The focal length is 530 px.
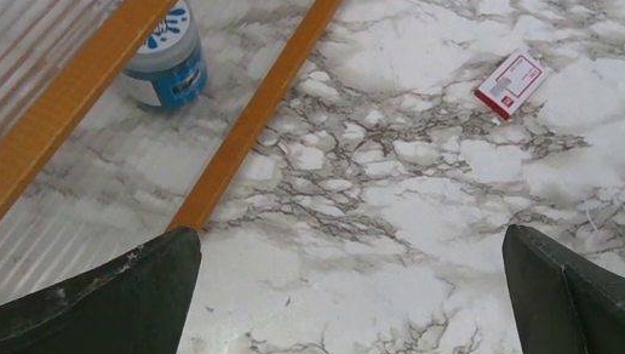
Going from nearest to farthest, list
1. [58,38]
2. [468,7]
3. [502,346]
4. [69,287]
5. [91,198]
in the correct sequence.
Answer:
[69,287] → [502,346] → [91,198] → [58,38] → [468,7]

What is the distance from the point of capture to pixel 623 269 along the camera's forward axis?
1.340 feet

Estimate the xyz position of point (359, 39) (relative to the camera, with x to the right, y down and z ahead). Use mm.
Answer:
(45, -129, 488)

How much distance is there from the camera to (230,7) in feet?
1.611

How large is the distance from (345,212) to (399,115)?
0.103 metres

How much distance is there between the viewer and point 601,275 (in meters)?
0.097

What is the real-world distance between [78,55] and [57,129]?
41 millimetres

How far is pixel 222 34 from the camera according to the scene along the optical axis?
0.479 m

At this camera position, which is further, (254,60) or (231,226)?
(254,60)

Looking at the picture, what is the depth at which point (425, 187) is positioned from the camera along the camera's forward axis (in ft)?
1.415

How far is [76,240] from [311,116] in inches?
7.93

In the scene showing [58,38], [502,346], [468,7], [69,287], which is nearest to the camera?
[69,287]

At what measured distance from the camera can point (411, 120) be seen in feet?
1.495

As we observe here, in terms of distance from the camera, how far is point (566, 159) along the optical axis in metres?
0.447

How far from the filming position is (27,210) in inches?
16.14

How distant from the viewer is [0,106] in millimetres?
432

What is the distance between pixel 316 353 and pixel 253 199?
0.415ft

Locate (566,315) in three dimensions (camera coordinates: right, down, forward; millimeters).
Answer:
(51, 28, 99)

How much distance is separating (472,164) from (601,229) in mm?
123

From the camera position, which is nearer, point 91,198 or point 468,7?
point 91,198

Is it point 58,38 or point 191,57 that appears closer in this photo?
point 191,57

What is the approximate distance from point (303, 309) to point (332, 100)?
181mm

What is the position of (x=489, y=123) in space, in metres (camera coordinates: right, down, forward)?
(0.161, -0.049, 0.458)
